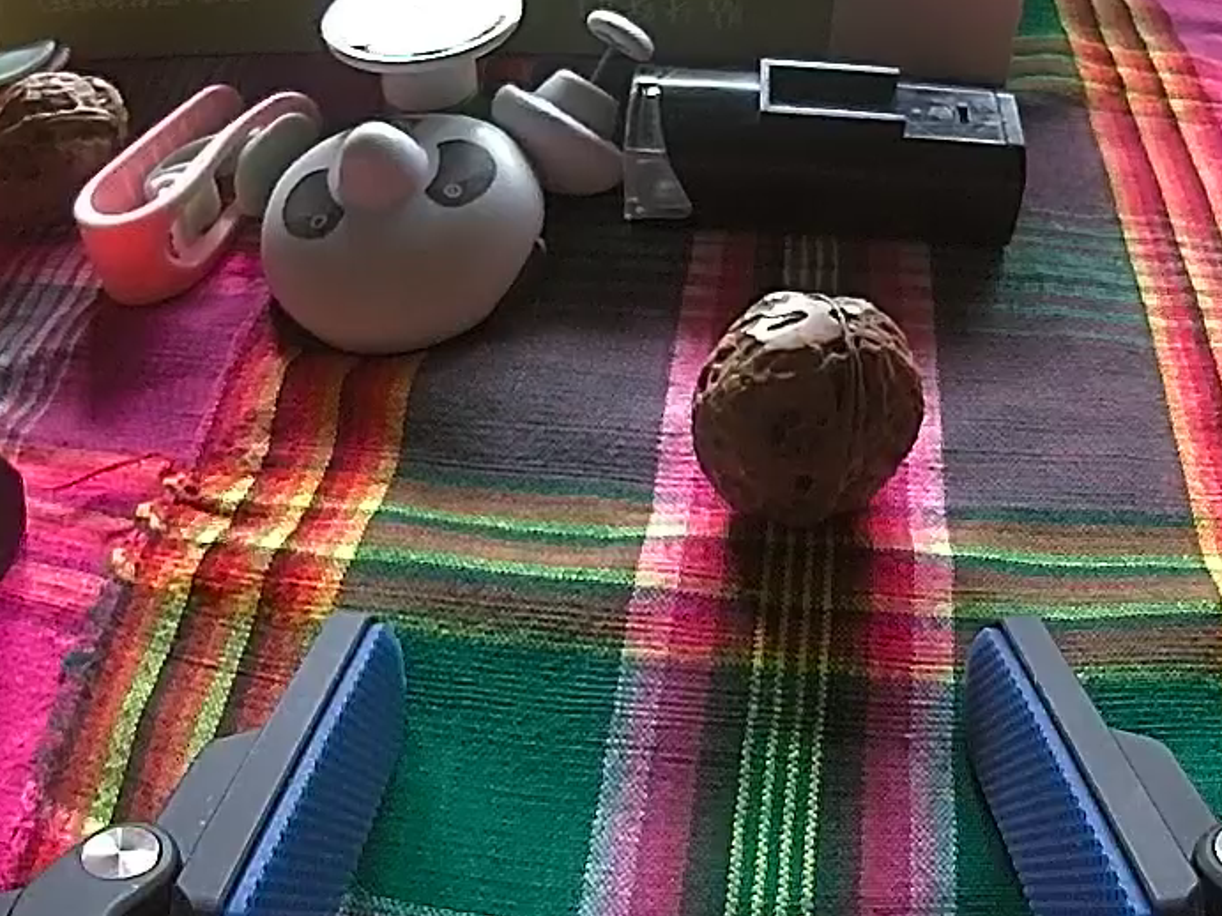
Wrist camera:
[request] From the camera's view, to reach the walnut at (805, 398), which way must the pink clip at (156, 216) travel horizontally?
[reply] right
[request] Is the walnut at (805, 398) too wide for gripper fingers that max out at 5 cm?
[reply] No.
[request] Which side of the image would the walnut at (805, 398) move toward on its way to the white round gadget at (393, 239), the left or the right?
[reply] left
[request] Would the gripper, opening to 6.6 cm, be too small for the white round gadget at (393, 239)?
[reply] No.
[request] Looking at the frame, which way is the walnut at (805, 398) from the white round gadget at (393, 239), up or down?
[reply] down
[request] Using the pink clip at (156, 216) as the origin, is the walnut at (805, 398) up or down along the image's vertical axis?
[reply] down
